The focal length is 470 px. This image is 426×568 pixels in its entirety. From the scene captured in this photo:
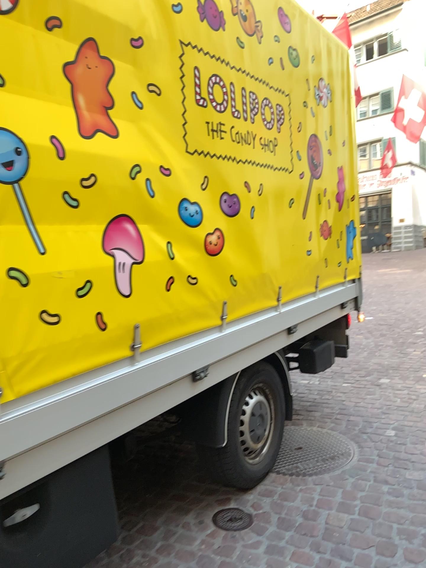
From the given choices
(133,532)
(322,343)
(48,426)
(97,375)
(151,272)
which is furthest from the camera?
(322,343)

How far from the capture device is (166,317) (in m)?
1.83

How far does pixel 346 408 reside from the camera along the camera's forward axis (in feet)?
12.0

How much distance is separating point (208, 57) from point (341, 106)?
1.81 m

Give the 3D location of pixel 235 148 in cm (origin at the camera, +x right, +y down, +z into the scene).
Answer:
(10, -63, 225)

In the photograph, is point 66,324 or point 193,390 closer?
point 66,324

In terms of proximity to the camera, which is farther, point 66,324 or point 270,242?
point 270,242

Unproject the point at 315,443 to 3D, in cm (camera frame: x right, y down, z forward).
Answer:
(66, 105, 308)

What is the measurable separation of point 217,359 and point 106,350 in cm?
71

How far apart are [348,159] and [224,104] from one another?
1867mm

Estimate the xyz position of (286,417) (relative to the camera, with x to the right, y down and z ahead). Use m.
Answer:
(0.47, 0.87, 3.06)

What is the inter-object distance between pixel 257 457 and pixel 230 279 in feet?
3.40

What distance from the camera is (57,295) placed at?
1.39 meters

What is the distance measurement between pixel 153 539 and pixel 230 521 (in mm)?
379

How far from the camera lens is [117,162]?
161 centimetres

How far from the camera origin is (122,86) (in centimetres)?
165

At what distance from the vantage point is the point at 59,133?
1423mm

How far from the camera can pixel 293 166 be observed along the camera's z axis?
2811mm

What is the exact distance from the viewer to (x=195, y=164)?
1989 millimetres

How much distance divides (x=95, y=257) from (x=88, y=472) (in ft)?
2.34

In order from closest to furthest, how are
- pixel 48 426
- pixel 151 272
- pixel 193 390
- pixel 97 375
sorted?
pixel 48 426
pixel 97 375
pixel 151 272
pixel 193 390

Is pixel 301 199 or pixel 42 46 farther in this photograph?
pixel 301 199

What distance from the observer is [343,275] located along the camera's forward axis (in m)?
3.73
